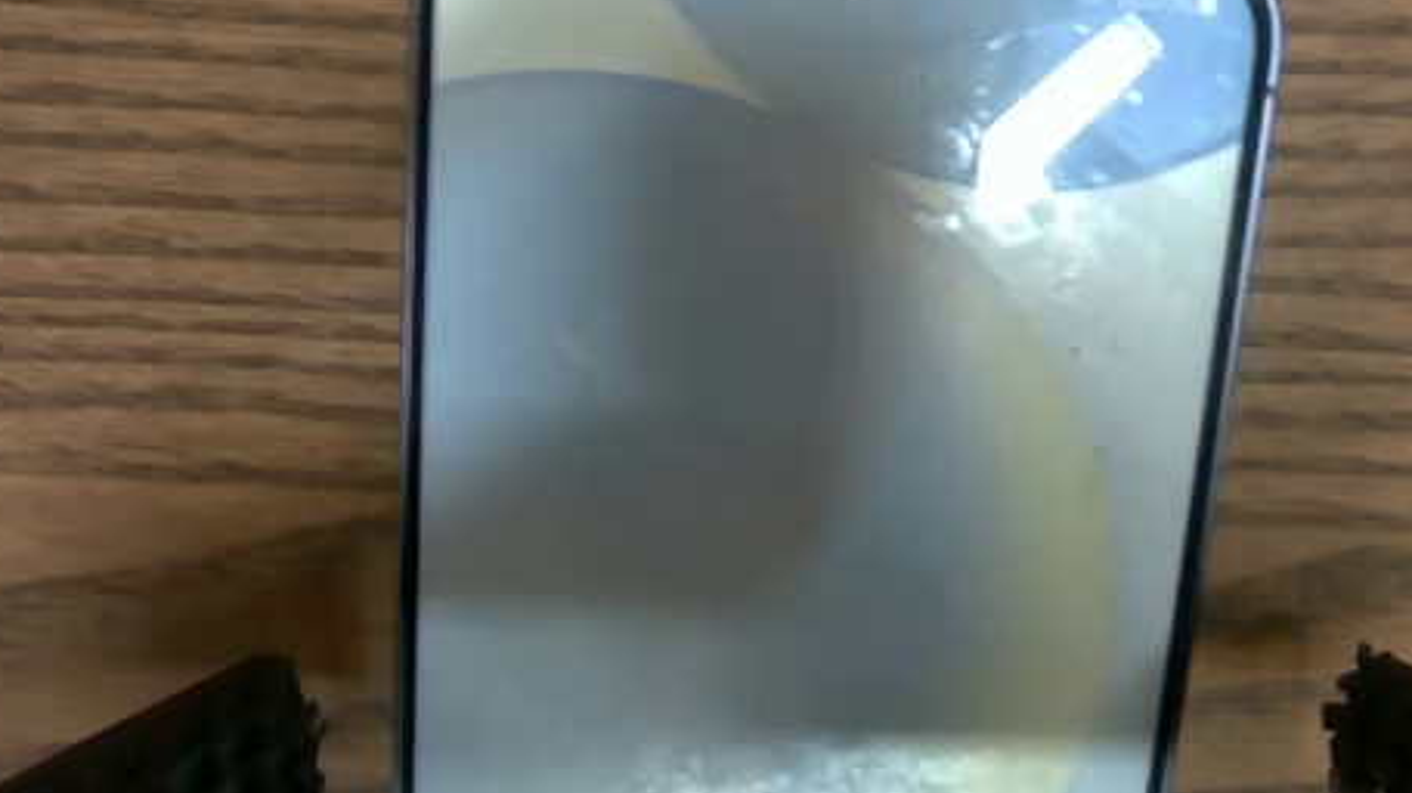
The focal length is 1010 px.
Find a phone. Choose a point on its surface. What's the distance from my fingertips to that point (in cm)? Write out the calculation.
Where the fingertips would meet: pixel (789, 717), depth ≈ 9.5 cm
Phone: pixel (840, 144), depth ≈ 9.2 cm
Forward = object depth - fingertip depth = 9.2 - 9.5 = -0.3 cm
Right of the fingertips ≈ 0.5 cm
Down from the fingertips ≈ -5.3 cm
Total distance = sqrt(forward^2 + right^2 + down^2) = sqrt((-0.3)^2 + 0.5^2 + (-5.3)^2) = 5.3 cm
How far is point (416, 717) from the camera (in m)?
0.10
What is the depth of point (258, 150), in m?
0.10
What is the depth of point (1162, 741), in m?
0.10
